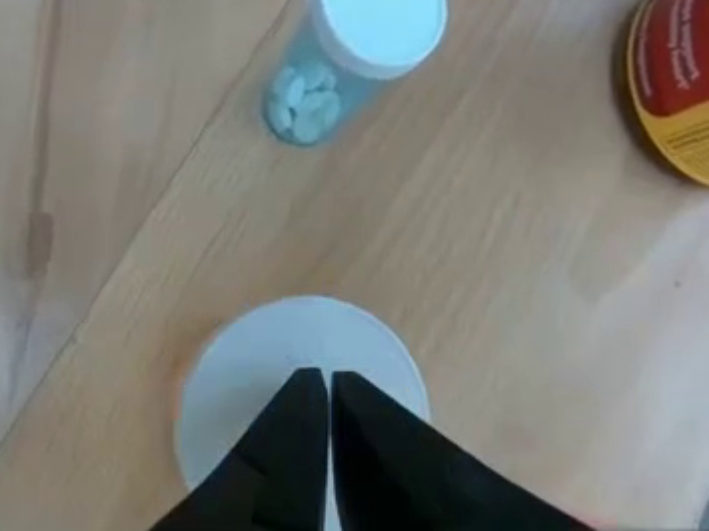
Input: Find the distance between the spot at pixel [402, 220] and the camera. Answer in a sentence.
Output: The distance between the lens and the spot at pixel [402, 220] is 21.6 centimetres.
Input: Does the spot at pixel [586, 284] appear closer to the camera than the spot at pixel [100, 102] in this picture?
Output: yes
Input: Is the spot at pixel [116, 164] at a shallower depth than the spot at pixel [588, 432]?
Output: no
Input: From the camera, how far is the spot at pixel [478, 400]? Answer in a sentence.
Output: The spot at pixel [478, 400] lies at roughly 22.2 centimetres from the camera.
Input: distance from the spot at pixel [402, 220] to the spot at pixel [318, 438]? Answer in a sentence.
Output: The vector from the spot at pixel [402, 220] to the spot at pixel [318, 438] has a length of 14.3 centimetres.
